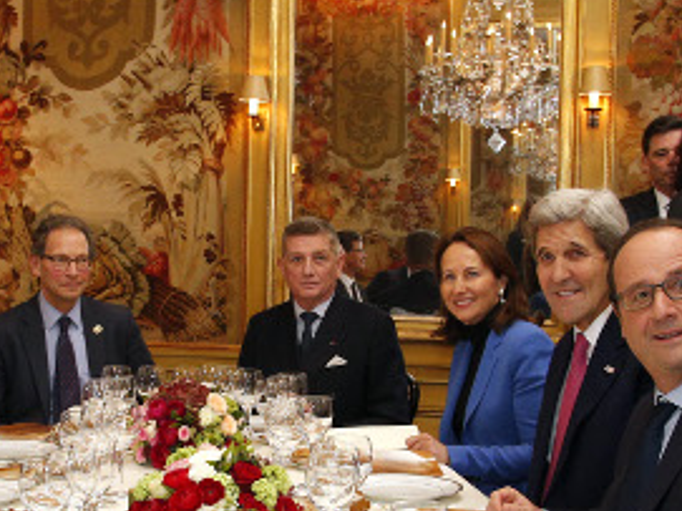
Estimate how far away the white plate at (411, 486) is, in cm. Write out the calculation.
Edge pixels: (361, 488), (461, 488)
True size ~ 27.0 cm
Apparent size = 461 - 361 = 100 px
Focal length ~ 1170 px
Depth = focal length * true size / apparent size = 1170 * 27.0 / 100 = 315.9 cm
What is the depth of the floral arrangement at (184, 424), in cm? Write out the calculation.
Edge pixels: (135, 423), (246, 423)
True size ~ 30.4 cm
Apparent size = 246 - 135 = 111 px
Depth = focal length * true size / apparent size = 1170 * 30.4 / 111 = 320.4 cm
